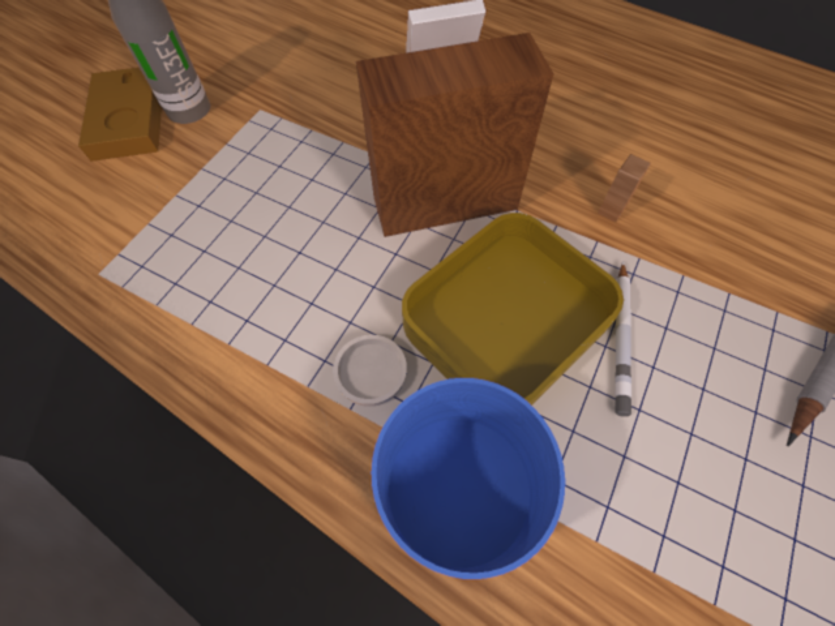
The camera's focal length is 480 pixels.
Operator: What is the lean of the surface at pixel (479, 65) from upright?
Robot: Around 90 degrees
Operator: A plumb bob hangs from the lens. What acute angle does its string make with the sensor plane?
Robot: Around 62 degrees
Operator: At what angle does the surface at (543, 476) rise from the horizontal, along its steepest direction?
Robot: Around 88 degrees
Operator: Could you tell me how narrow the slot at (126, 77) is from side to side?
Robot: Around 1 cm
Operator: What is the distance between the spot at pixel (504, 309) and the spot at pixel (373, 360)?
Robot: Around 11 cm
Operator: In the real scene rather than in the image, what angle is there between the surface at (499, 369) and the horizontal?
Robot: Around 0 degrees
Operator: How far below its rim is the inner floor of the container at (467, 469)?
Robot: Around 7 cm
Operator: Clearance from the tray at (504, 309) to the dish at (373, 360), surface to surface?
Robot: Around 1 cm
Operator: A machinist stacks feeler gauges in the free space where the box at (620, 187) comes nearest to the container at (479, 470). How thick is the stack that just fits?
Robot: Around 21 cm
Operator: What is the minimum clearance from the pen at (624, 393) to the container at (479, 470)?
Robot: Around 7 cm
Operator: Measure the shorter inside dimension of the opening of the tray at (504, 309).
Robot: Around 11 cm
